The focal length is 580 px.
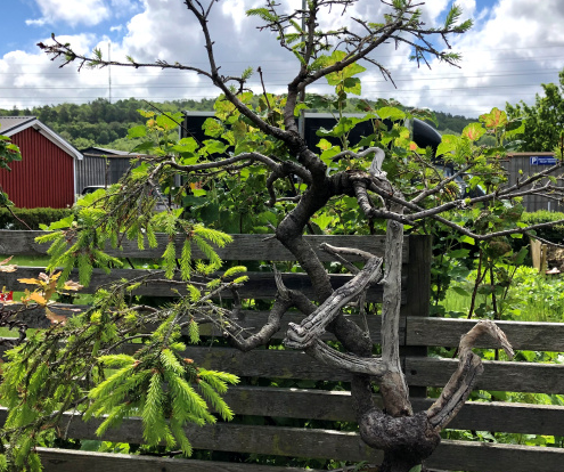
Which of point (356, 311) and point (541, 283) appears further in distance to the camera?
point (541, 283)

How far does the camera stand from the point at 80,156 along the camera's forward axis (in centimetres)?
2906

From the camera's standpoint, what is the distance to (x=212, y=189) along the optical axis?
8.65ft

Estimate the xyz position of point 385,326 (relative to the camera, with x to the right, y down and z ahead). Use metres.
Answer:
(0.32, 0.28, 1.78)

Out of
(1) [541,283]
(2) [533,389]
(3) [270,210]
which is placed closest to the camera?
(2) [533,389]

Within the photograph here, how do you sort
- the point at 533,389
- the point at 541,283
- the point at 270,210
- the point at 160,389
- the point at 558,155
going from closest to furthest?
the point at 160,389 → the point at 558,155 → the point at 533,389 → the point at 270,210 → the point at 541,283

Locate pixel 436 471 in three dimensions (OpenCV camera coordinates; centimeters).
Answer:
(52, 79, 192)

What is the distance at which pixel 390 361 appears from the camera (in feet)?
5.78

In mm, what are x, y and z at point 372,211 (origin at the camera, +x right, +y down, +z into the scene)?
(232, -63, 1510)

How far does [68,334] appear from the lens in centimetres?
163

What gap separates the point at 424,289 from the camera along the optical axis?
2320 millimetres

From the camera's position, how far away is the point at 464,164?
7.73ft

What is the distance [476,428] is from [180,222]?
59.3 inches

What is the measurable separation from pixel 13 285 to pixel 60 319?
79 cm

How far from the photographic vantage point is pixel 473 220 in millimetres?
2615

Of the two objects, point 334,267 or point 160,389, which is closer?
point 160,389

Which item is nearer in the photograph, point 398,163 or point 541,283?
point 398,163

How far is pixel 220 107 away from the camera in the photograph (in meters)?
2.47

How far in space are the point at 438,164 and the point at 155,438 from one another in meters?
1.83

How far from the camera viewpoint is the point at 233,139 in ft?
8.39

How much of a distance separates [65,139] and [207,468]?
2787cm

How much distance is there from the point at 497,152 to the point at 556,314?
2.61 meters

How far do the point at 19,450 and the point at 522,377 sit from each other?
1766 mm
